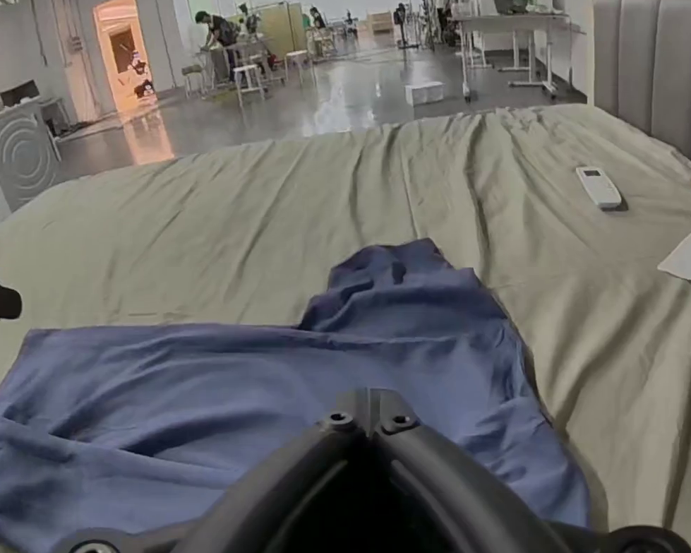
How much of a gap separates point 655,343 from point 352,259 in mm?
371

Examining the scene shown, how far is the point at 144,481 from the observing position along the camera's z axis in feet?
1.02

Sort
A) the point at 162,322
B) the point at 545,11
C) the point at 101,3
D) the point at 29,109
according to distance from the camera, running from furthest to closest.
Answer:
the point at 101,3 > the point at 545,11 > the point at 29,109 > the point at 162,322

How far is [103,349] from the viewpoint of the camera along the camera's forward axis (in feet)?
1.48

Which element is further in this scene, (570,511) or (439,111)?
(439,111)

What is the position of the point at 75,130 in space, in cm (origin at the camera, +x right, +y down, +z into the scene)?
(-517.7, -256.4, 616.5)

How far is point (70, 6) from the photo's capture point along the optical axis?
5.41 meters

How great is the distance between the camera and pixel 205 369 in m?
0.41

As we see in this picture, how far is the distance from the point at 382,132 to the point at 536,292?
28.14 inches

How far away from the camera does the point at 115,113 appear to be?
6502 millimetres

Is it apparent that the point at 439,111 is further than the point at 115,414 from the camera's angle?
Yes

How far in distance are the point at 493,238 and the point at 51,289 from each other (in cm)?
74.8

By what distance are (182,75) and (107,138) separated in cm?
225.0

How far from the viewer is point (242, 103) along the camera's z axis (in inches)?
183.59

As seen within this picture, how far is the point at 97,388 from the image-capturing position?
1.293 ft

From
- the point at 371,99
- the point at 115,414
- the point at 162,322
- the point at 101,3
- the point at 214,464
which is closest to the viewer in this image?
the point at 214,464

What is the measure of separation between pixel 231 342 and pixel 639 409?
41.3 cm

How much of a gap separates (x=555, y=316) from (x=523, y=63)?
4.95m

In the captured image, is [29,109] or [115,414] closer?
[115,414]

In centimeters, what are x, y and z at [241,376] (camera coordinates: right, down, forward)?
(-10.6, 10.3, 39.8)

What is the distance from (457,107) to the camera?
2.90 metres

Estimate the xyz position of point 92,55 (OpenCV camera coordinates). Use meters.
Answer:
(-5.081, -4.108, 6.049)

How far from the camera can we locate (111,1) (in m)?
5.52
